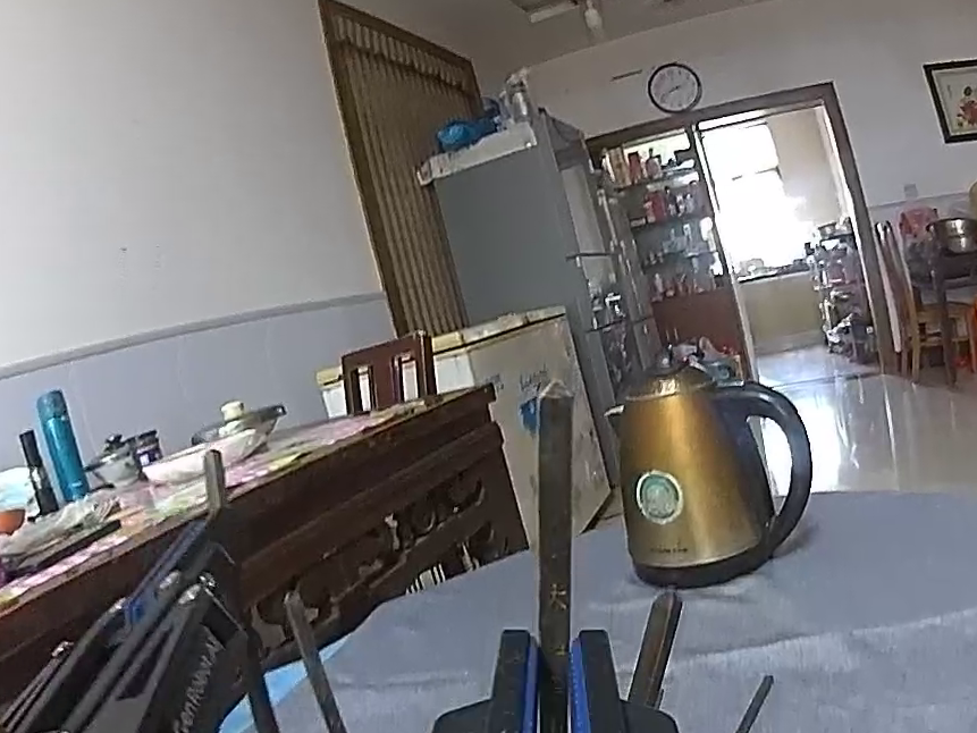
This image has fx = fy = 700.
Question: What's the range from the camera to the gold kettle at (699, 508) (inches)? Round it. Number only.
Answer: 26

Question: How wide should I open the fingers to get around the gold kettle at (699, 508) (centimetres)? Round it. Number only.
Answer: 19

